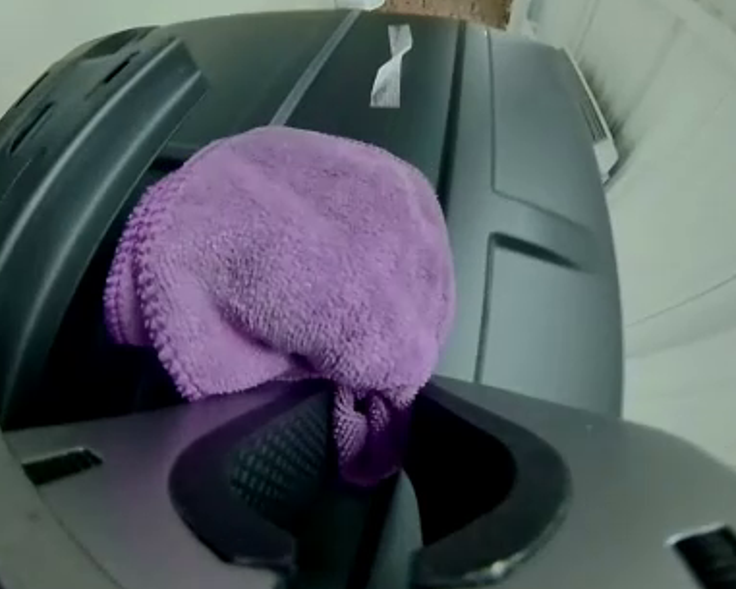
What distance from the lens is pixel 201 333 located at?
0.088 m

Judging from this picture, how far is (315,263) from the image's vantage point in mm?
94

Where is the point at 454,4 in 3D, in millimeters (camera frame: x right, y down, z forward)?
(1157, -3785, 2552)

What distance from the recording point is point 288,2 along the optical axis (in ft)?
6.026

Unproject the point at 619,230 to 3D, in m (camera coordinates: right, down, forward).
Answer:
(1.545, -0.320, 1.406)

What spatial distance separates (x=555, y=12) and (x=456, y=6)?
1.393 metres

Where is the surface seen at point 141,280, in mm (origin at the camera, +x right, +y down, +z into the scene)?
(-75, -1, 84)

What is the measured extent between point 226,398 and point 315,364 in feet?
0.099

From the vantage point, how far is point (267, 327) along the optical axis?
0.092 metres

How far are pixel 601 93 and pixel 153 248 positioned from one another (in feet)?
8.729

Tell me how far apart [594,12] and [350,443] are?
10.347 feet

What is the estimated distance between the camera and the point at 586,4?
1.319m

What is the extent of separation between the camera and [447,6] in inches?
102.94

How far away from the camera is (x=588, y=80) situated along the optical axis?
1569 mm

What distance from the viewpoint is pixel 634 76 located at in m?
1.057

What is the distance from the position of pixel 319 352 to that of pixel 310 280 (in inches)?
0.90

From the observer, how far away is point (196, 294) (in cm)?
8.9

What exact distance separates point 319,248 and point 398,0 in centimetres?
474.5
